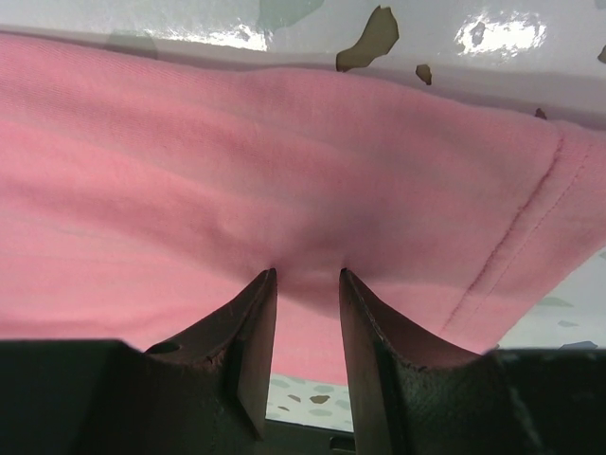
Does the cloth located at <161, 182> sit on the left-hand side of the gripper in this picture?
yes
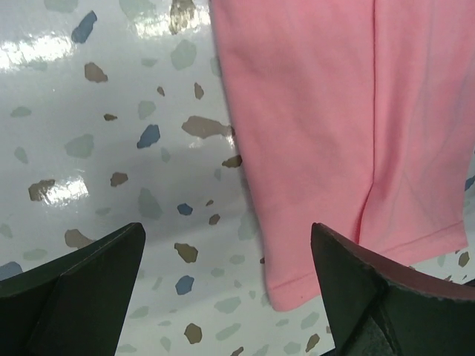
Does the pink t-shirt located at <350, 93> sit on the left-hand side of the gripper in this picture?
no
